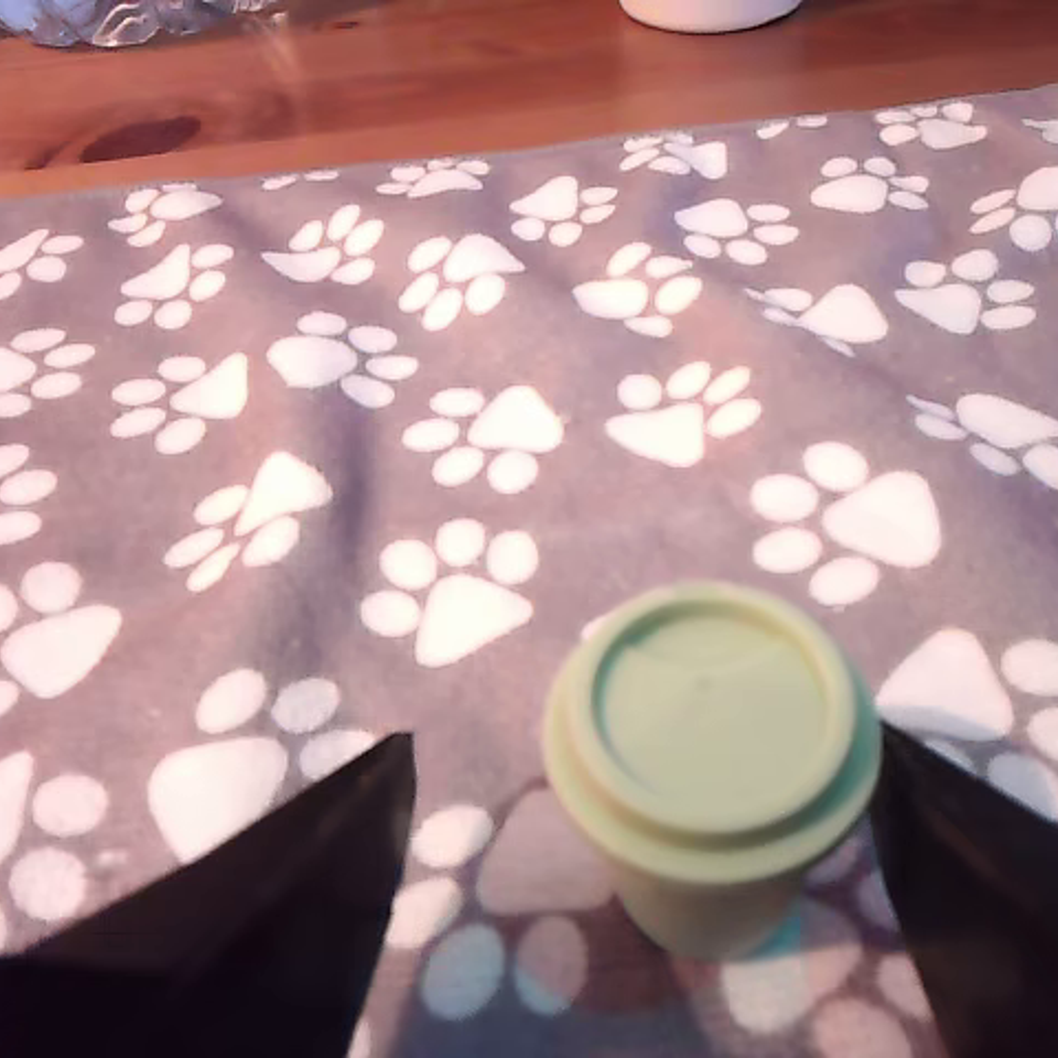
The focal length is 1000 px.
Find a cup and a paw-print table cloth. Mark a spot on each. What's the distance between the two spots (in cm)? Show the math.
Cup: pixel (713, 732), depth ≈ 10.5 cm
Paw-print table cloth: pixel (276, 468), depth ≈ 20.3 cm
Gap in the image plane ≈ 8.3 cm
Depth gap = 20.3 - 10.5 = 9.8 cm
Total distance = √(gap in the image plane² + depth gap²) = √(8.3² + 9.8²) = 12.8 cm
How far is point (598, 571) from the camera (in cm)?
17.7
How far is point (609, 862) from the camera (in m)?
0.11
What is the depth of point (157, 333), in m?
0.24
